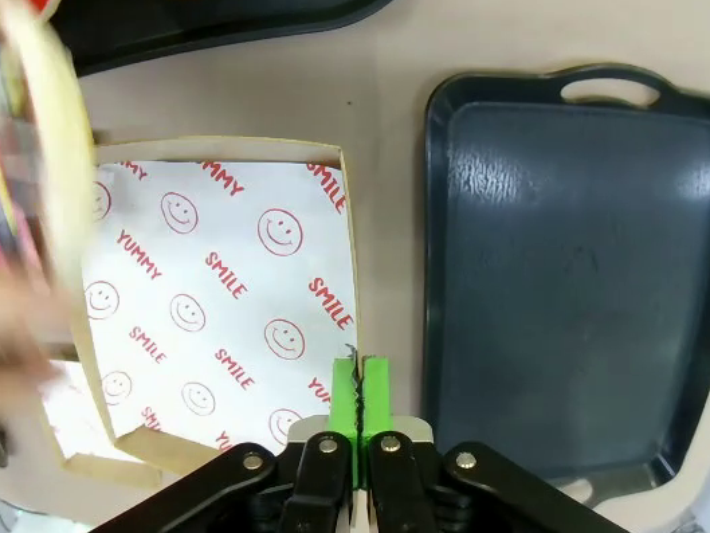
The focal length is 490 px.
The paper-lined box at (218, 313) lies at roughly 18 cm from the camera.
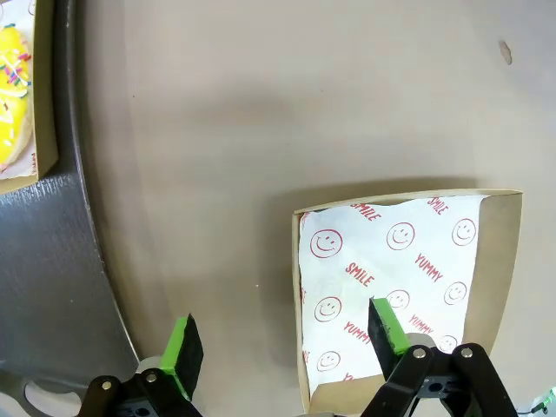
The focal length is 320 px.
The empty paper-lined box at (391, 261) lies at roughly 18 cm from the camera.
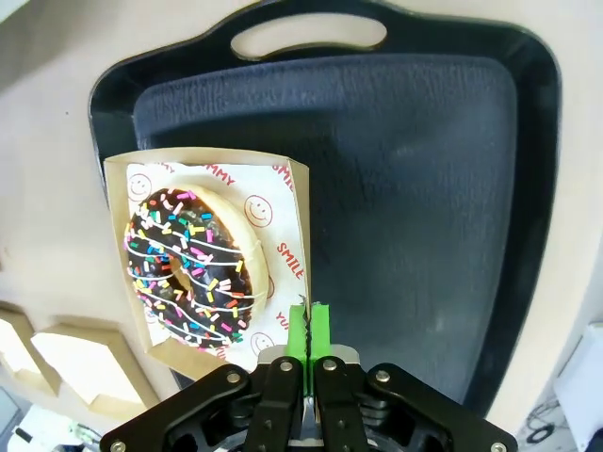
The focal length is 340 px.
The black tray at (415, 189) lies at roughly 20 cm from the camera.
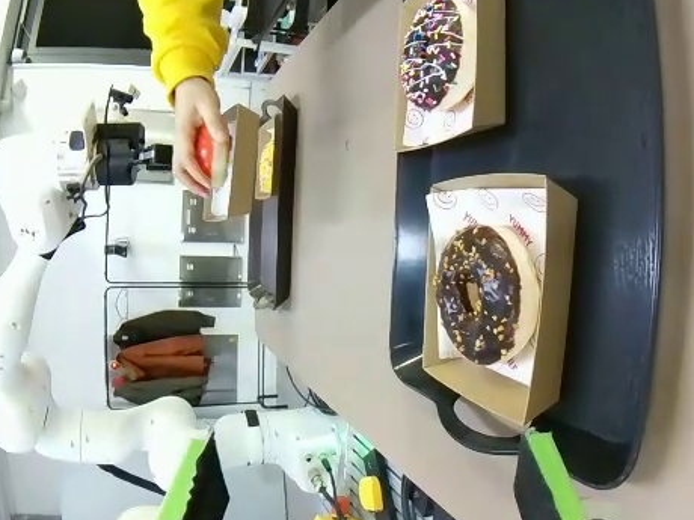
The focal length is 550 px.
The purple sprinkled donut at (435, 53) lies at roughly 39 cm from the camera.
